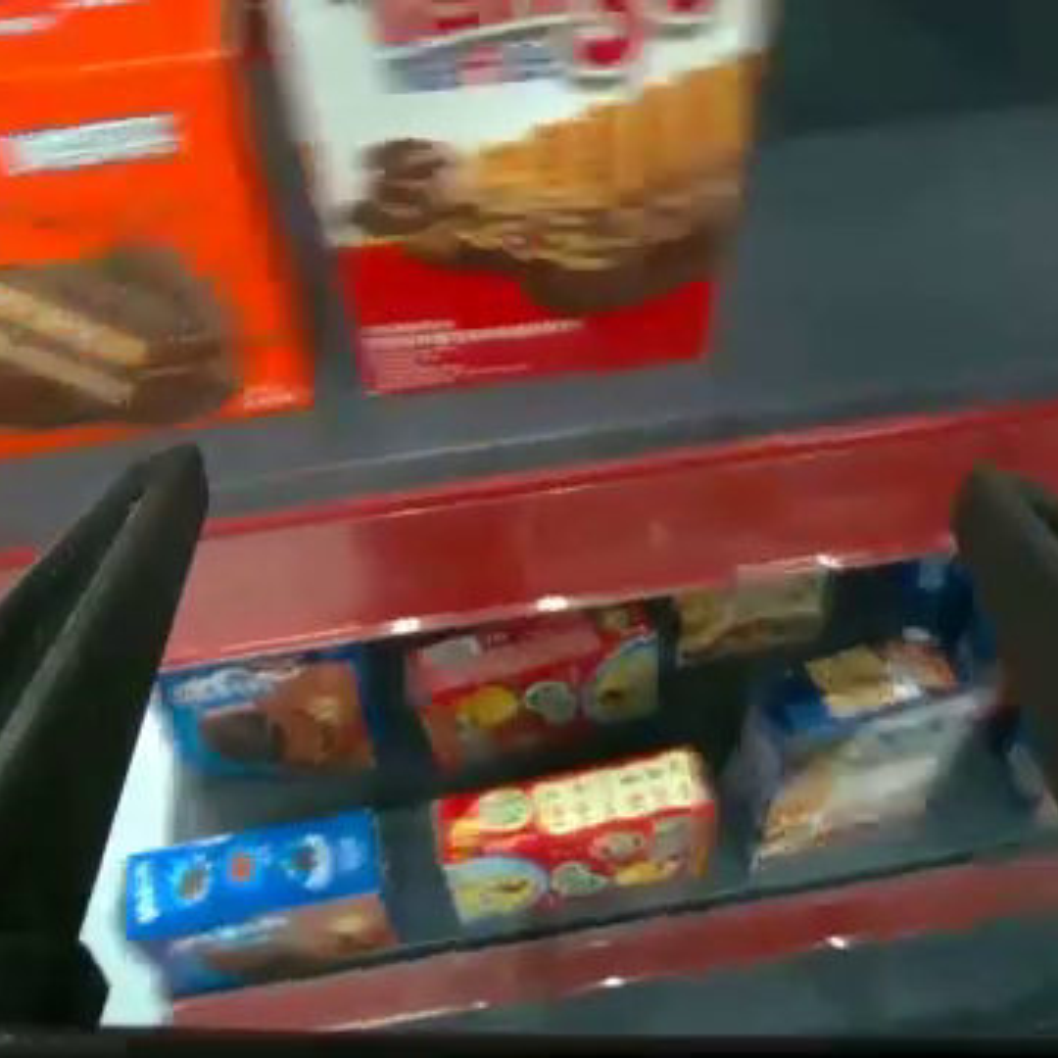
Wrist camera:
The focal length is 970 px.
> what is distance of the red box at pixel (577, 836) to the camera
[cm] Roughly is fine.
50 cm
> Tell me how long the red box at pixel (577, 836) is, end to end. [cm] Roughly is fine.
14 cm
